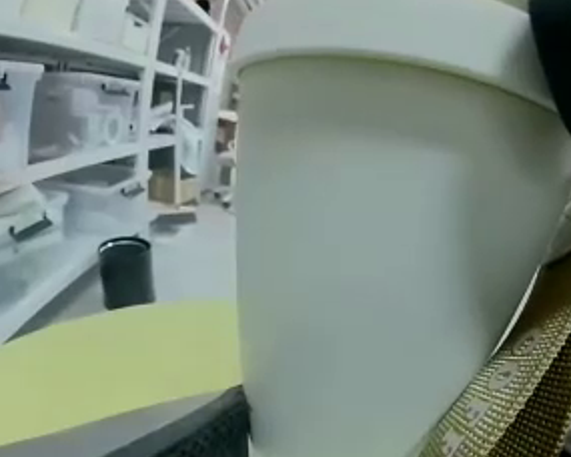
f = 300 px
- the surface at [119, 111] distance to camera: 130.6 centimetres
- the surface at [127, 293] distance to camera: 122.7 centimetres
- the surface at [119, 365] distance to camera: 19.3 centimetres
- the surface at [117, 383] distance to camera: 17.9 centimetres
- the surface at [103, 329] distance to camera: 22.0 centimetres
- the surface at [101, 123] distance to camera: 121.8 centimetres
